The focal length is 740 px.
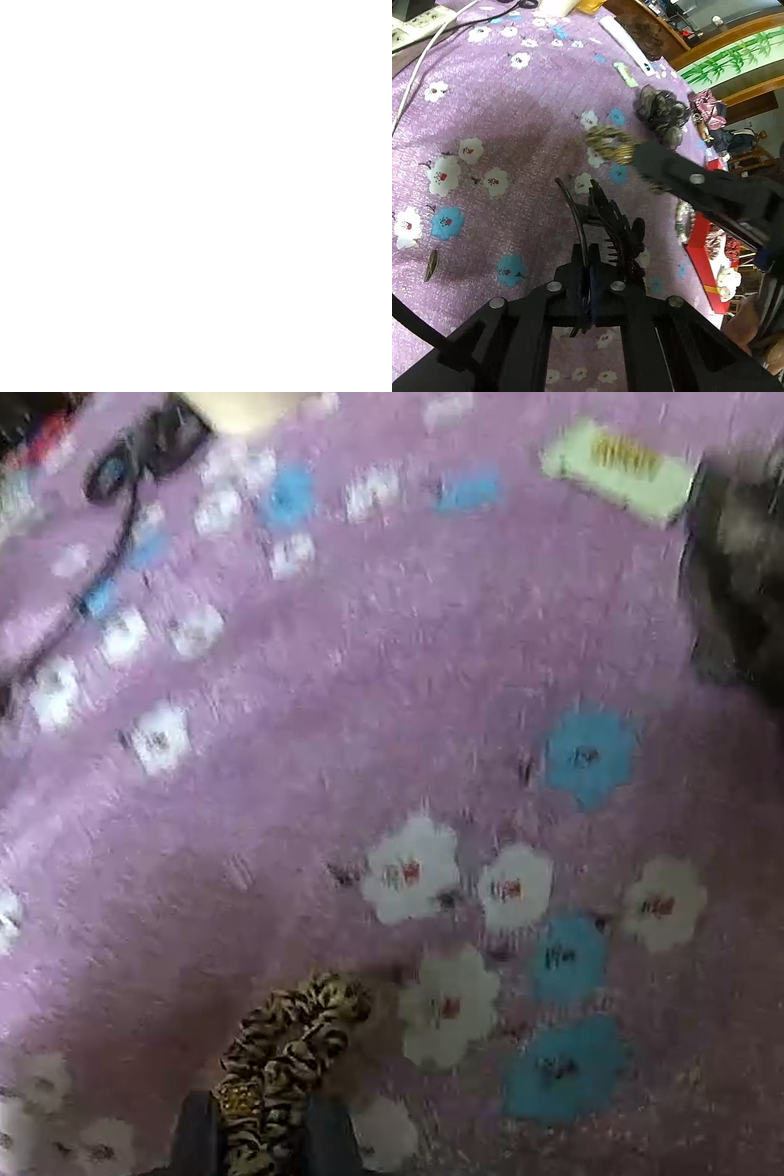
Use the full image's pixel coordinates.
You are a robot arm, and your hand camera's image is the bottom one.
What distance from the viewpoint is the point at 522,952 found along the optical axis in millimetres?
161

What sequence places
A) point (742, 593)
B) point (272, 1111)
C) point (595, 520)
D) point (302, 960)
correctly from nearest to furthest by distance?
point (272, 1111), point (742, 593), point (302, 960), point (595, 520)

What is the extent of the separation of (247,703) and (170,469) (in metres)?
0.162

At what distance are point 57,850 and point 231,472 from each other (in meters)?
0.176

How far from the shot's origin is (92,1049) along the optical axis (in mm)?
185

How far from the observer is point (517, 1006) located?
0.155 metres

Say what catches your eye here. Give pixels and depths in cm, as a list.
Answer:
- leopard-print scrunchie (286, 1044): 13.5 cm
- small green-white pack (616, 459): 21.8 cm

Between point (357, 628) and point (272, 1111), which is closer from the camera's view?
point (272, 1111)

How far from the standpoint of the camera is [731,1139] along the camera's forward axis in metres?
0.127

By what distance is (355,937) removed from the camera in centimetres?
17.6

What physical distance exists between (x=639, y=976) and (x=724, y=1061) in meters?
0.026

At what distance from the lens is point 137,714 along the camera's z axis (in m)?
0.241

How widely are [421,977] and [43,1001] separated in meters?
0.119

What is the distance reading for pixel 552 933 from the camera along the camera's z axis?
161 mm

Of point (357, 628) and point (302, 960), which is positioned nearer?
point (302, 960)

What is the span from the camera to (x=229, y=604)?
25.0 centimetres

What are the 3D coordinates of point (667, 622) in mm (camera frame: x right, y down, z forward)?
(75, -45, 188)

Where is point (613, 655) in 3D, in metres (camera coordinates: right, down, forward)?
(0.059, -0.035, 0.189)
